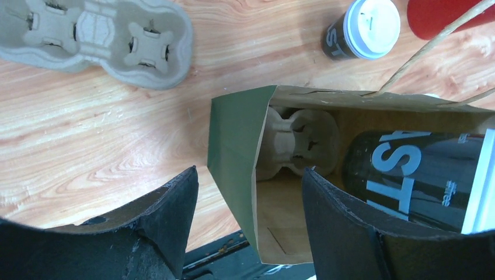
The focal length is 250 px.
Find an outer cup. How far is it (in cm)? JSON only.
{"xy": [361, 36], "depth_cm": 34.7}
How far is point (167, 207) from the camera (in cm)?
9.2
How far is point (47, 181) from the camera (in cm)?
34.6
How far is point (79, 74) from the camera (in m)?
0.34
